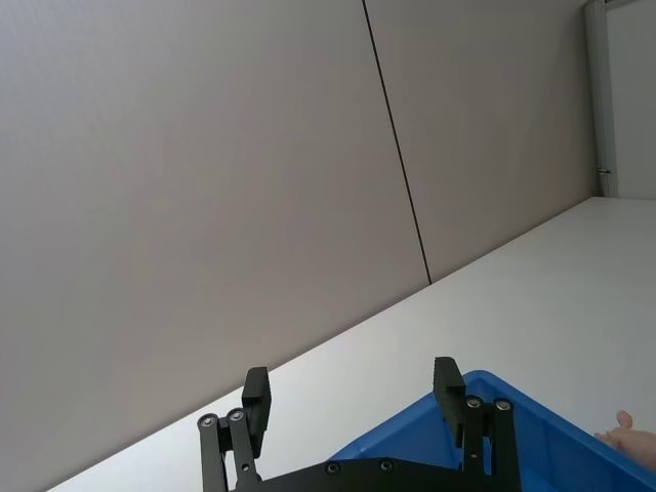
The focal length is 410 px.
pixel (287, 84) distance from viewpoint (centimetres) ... 50
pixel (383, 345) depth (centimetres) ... 52
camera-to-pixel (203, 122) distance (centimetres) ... 46
